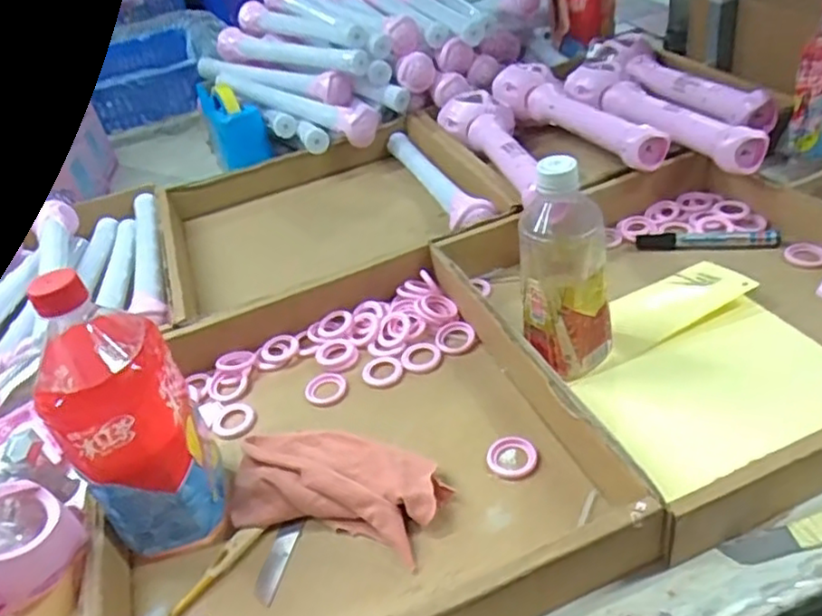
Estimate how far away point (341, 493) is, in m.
0.485
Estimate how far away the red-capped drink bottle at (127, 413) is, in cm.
45.8
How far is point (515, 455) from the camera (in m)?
0.504
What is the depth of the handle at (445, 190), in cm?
84.7
